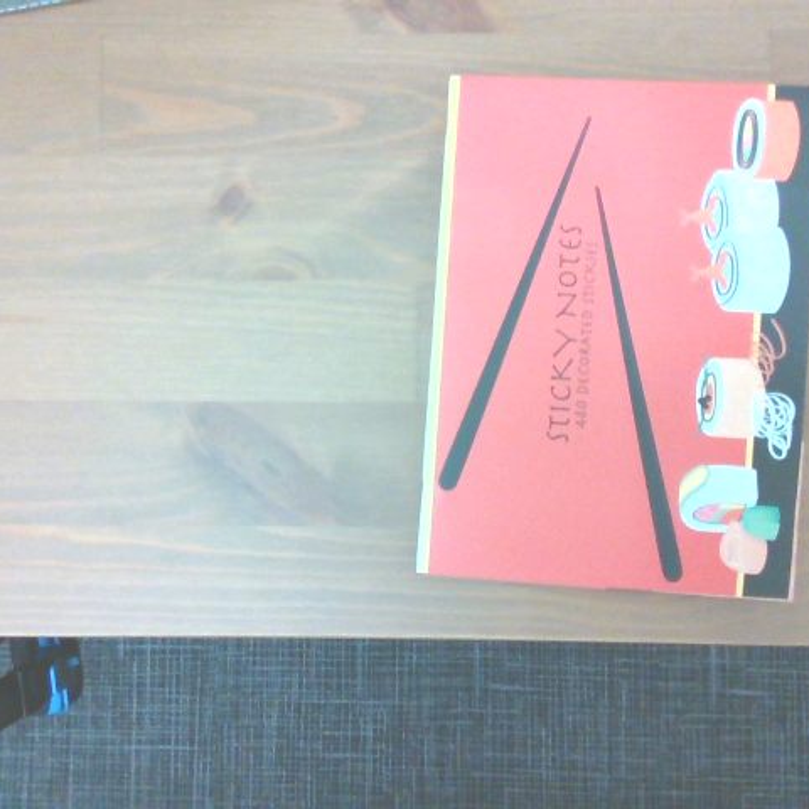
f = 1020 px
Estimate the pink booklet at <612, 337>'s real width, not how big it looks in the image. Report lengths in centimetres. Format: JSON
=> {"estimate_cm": 12.9}
